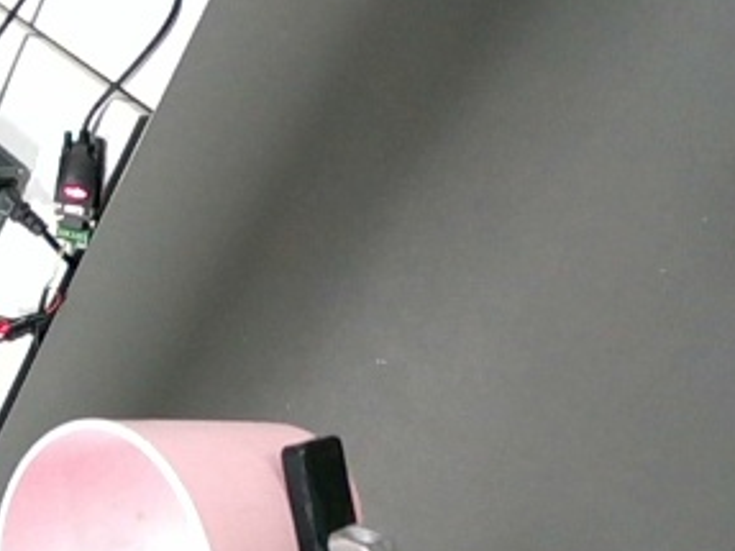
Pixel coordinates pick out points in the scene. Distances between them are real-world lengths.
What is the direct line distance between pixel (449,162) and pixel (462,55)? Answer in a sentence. That's roughly 7.2 centimetres.
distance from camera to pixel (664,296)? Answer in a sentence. It's roughly 63.8 centimetres from the lens.
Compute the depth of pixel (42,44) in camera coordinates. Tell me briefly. Somewhere near 79.1 centimetres.
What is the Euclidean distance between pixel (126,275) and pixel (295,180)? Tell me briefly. Best guess: 16.7 centimetres.
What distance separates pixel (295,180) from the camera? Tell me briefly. 72.2 centimetres or so.
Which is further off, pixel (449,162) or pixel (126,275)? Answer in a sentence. My answer is pixel (126,275).
